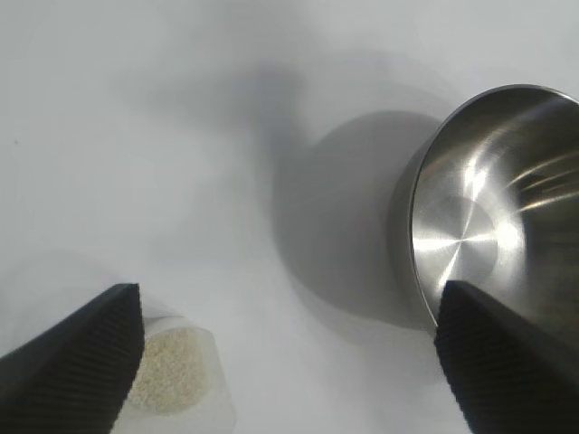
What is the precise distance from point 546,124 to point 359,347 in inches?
8.34

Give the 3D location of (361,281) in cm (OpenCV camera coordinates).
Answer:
(5.1, 5.8, 35.6)

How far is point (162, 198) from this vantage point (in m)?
0.333

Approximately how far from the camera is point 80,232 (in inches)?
12.50

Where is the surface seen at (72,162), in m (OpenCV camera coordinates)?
(-0.149, -0.029, 0.319)

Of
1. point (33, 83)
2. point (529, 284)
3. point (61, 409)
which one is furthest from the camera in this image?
point (529, 284)

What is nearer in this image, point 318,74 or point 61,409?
point 61,409

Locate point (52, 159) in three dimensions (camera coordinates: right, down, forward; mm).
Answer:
(-161, -30, 315)

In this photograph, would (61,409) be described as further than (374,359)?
No

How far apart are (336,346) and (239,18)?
0.845ft

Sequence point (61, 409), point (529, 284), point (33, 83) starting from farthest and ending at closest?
point (529, 284), point (33, 83), point (61, 409)

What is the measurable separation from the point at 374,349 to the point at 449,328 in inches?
10.46

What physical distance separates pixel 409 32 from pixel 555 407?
366 mm

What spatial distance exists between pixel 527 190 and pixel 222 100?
251 mm

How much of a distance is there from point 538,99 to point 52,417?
0.324 m

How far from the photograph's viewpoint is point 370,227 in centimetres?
37.0

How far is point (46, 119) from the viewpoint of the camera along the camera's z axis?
316 mm

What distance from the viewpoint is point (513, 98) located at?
309 mm

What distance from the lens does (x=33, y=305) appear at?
30.6cm

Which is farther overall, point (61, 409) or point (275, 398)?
point (275, 398)

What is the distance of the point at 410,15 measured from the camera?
394 mm

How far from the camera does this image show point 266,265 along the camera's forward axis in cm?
34.6

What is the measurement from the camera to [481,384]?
0.331 ft
